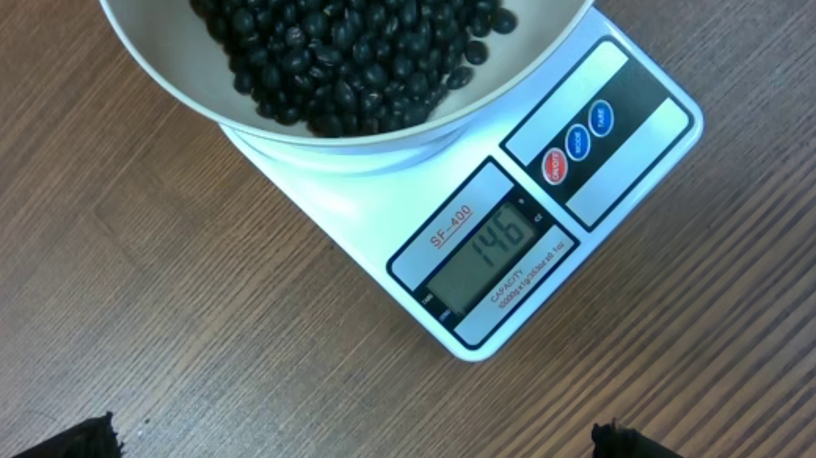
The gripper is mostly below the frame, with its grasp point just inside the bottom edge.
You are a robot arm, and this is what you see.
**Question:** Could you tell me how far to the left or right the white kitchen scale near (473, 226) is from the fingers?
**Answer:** right: 4.6 centimeters

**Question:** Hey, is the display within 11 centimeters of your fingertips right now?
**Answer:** nope

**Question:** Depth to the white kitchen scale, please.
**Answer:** around 22.3 centimeters

